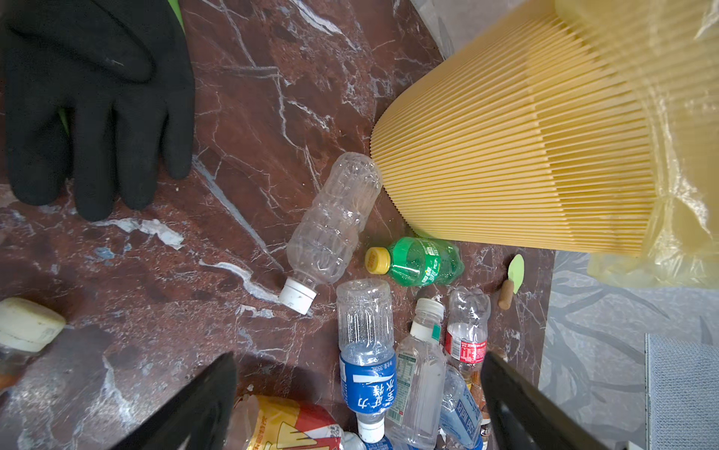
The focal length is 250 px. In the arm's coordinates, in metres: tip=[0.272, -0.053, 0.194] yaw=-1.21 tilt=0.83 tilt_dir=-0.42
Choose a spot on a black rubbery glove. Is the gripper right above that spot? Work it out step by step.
Black rubbery glove: pixel (97, 98)
Where the gripper would land: (235, 297)
Gap right in the picture ≈ -0.099 m
Gap up in the picture ≈ 0.140 m
Picture right, in the arm's axes = (cos(yaw), sin(yaw)) = (cos(-1.21), sin(-1.21)) = (0.353, -0.936)
Picture up, in the arm's axes = (-sin(yaw), cos(yaw)) = (0.936, 0.353)
Move = gap right × picture right + gap up × picture up = -0.099 × (0.353, -0.936) + 0.140 × (0.936, 0.353) = (0.096, 0.142) m
Target = tip + move = (0.272, -0.053) + (0.096, 0.142) = (0.368, 0.089) m
Distance to move = √(0.096² + 0.142²) = 0.171 m
Lined up (within 0.02 m)? 0.171 ≥ 0.02, so no
